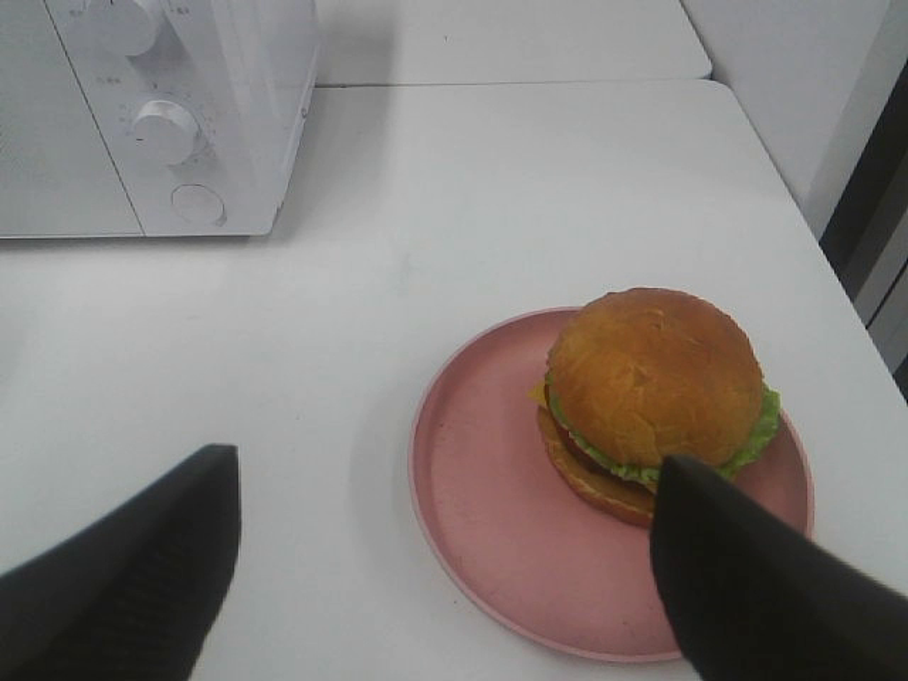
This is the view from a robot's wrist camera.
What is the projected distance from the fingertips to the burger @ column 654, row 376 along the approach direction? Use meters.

0.189 m in the pointing direction.

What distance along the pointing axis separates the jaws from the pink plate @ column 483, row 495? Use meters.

The pink plate @ column 483, row 495 is 0.221 m ahead.

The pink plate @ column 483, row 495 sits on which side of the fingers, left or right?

Right, as far as I can tell.

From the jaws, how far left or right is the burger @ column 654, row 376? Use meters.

0.095 m right or so.

